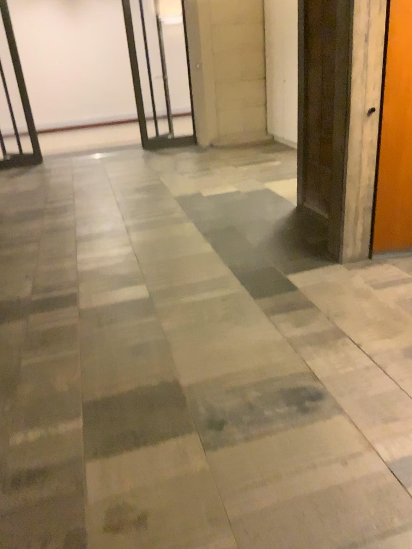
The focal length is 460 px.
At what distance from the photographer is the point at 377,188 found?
296 cm

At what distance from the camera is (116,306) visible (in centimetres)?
288

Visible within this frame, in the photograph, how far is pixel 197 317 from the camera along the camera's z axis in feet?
8.69

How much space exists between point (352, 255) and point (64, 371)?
1.97 m

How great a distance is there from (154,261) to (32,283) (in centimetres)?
89

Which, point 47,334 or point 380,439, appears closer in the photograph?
point 380,439

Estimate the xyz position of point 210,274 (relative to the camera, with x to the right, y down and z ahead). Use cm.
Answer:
(4, 4, 316)

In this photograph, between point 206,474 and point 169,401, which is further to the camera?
point 169,401

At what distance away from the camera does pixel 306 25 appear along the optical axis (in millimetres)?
3590

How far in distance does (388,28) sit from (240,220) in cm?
187

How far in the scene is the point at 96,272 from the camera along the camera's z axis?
11.1ft

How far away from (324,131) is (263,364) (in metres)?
2.23

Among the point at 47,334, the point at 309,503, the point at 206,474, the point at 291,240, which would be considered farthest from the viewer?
the point at 291,240

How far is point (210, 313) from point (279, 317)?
40 centimetres

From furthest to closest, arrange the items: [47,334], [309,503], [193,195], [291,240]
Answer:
1. [193,195]
2. [291,240]
3. [47,334]
4. [309,503]

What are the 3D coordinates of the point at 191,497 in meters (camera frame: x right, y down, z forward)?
(-0.05, 0.79, 1.59)

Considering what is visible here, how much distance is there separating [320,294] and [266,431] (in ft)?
3.93

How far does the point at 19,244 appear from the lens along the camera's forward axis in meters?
4.02

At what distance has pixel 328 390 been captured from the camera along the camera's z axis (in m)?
2.02

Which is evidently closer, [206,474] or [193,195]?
[206,474]

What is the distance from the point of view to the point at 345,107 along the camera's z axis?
271cm

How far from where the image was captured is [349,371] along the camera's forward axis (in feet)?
6.99

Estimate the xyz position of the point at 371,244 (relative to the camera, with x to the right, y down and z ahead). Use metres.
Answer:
(1.13, -0.16, 3.14)
